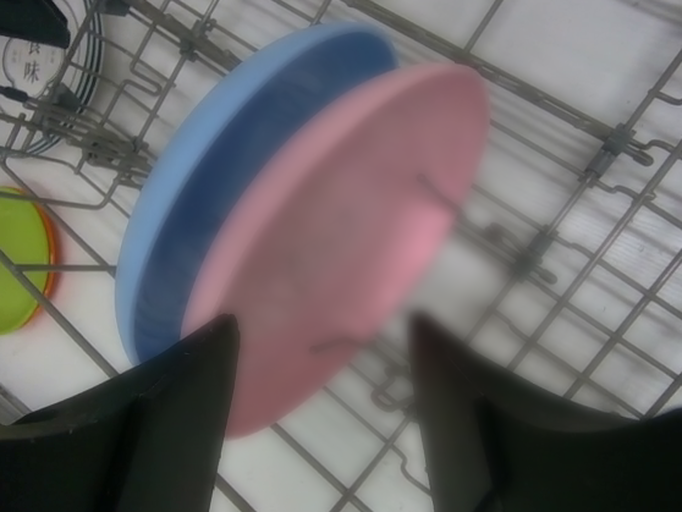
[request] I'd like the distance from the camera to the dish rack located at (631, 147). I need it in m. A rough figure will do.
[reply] 0.30
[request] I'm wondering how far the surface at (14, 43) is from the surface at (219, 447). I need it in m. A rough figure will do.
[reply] 0.54
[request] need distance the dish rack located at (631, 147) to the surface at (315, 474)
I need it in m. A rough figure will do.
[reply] 0.32
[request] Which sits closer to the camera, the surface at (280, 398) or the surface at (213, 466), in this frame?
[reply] surface at (213, 466)
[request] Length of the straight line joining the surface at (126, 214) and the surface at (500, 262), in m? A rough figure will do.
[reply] 0.33
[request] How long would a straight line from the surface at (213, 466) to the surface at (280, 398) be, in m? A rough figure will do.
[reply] 0.13
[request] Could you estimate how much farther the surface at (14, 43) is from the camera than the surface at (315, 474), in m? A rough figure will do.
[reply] 0.12
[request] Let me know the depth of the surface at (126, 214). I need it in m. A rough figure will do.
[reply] 0.44
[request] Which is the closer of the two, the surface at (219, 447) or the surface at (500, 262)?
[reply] surface at (219, 447)
